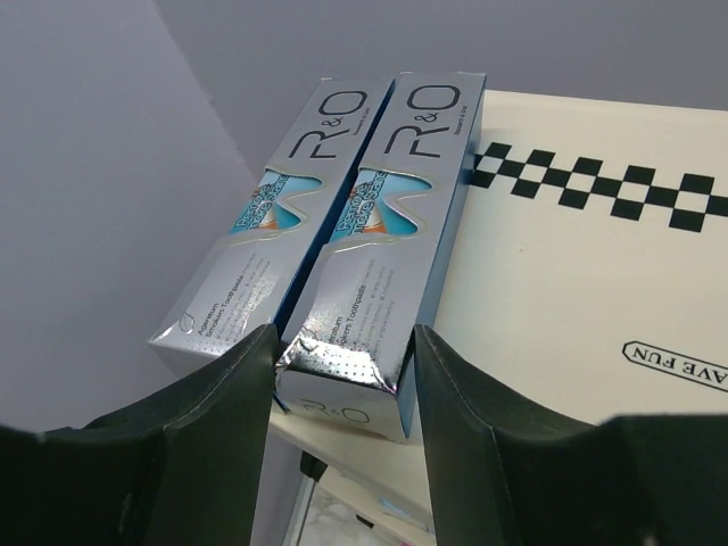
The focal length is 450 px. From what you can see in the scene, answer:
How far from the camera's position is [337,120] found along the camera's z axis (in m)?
0.232

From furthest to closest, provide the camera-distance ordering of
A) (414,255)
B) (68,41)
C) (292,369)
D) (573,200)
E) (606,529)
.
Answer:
(68,41) → (573,200) → (414,255) → (292,369) → (606,529)

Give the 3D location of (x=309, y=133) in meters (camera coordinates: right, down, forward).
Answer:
(-0.029, -0.075, 0.230)

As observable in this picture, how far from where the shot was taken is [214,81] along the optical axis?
0.396 meters

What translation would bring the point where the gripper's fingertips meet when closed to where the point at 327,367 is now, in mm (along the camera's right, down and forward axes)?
(-6, 10, -8)

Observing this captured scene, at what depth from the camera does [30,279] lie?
26.8cm

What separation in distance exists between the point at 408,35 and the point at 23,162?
25.0 centimetres

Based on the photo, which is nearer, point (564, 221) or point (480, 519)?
point (480, 519)

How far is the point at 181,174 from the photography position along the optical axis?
15.27 inches

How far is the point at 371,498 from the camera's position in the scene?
1.108 ft

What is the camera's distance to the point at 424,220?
0.572 feet

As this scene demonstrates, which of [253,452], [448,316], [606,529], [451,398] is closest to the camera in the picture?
[606,529]

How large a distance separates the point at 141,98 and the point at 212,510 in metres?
0.354

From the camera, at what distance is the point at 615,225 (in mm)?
206

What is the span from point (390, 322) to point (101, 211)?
0.264 m

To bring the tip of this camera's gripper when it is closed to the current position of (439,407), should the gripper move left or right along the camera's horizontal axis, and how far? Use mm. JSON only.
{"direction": "right", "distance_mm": 21}

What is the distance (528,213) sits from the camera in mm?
223

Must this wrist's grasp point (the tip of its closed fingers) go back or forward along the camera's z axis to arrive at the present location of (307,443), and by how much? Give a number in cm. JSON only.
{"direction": "forward", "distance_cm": 2.3}

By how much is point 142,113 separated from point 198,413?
1.120ft

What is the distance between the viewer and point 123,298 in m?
0.333

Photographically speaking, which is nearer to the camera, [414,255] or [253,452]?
[253,452]

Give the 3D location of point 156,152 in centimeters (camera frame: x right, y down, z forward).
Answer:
(-17.1, -10.2, 35.9)

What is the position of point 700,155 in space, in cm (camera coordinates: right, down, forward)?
(16.4, -6.1, 21.7)

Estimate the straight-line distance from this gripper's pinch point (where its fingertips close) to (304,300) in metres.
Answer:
0.022

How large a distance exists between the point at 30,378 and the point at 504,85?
0.351 meters

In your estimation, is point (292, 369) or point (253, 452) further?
point (292, 369)

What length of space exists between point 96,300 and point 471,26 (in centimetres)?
30.8
